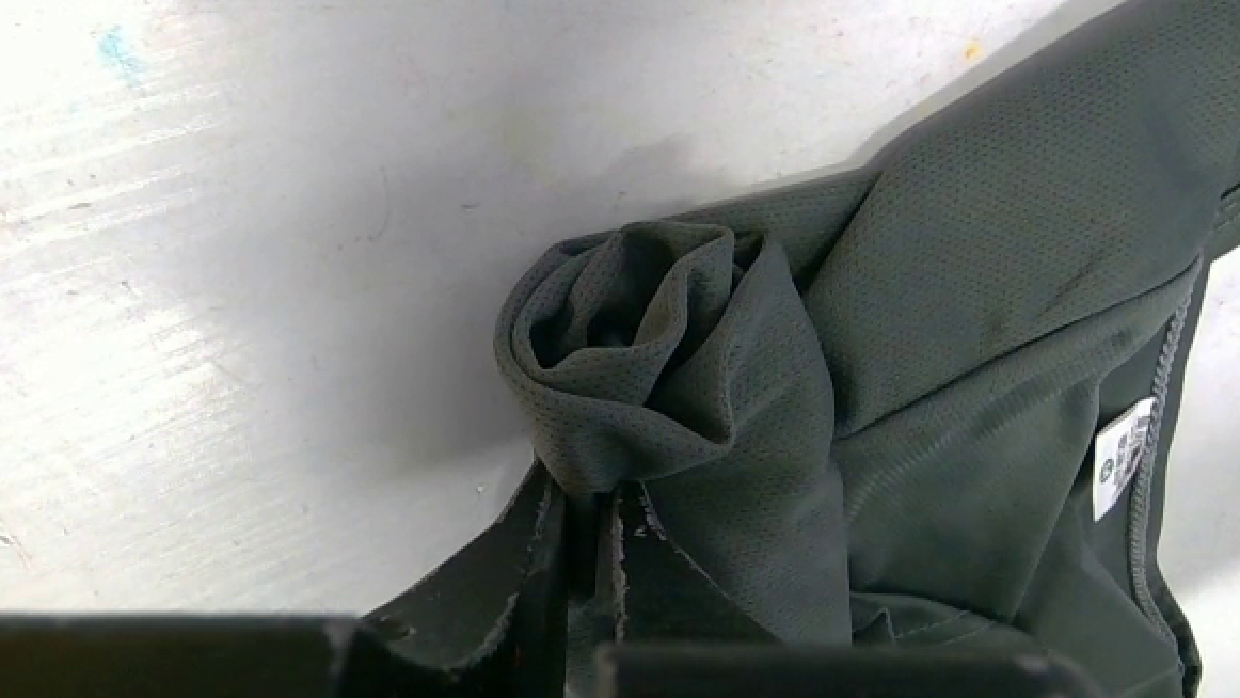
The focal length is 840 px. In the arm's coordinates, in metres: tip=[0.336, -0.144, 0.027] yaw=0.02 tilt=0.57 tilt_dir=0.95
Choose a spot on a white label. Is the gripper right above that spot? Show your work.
White label: at (1121, 445)
Where the gripper would land: (562, 432)
Offset right in the image ≈ 0.155 m
Offset up in the image ≈ -0.030 m
Image right, in the arm's axes = (cos(yaw), sin(yaw)) = (cos(0.02), sin(0.02)) = (1.000, 0.020)
Image up, in the arm's axes = (-sin(yaw), cos(yaw)) = (-0.020, 1.000)
Move = offset right × image right + offset up × image up = 0.155 × (1.000, 0.020) + (-0.030) × (-0.020, 1.000) = (0.156, -0.027) m
Goal = tip + move = (0.336, -0.144) + (0.156, -0.027) = (0.492, -0.171) m
Length of the move = √(0.156² + (-0.027)²) = 0.158 m
Lined up (within 0.02 m)? 0.158 ≥ 0.02, so no
